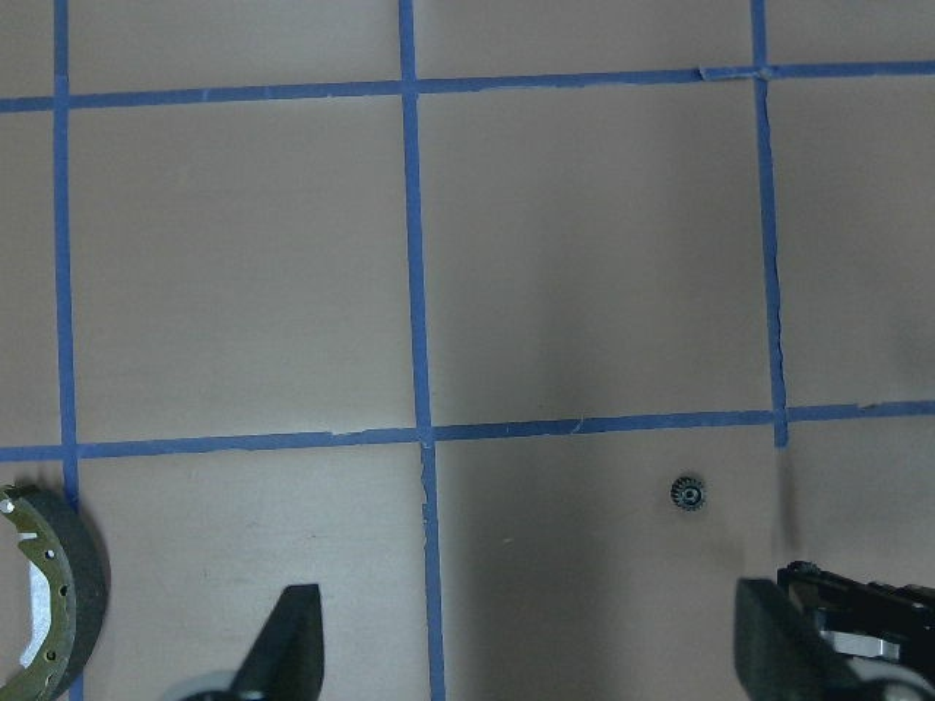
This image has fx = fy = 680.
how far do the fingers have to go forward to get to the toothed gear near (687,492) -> 11.5 inches
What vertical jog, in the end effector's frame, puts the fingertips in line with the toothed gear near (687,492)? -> down: 2.8 inches
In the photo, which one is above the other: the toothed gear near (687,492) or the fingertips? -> the toothed gear near (687,492)
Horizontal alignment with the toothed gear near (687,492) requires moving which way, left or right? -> right
